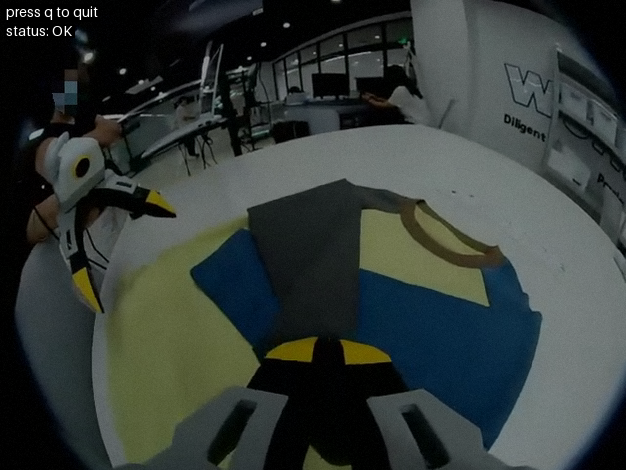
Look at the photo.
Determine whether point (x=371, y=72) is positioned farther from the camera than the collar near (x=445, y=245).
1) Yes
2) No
1)
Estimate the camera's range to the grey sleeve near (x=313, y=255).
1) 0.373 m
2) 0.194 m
2)
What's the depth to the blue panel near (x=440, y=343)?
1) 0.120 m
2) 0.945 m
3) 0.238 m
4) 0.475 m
1)
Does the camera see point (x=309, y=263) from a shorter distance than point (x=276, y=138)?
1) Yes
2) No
1)
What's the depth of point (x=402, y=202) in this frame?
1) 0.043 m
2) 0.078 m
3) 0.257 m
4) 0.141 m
3)
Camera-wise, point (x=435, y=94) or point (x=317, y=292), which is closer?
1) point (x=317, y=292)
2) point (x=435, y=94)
1)
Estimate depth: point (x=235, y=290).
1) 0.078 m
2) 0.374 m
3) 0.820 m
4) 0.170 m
4)
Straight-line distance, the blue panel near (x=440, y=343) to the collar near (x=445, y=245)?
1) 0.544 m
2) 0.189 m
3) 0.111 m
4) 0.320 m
3)
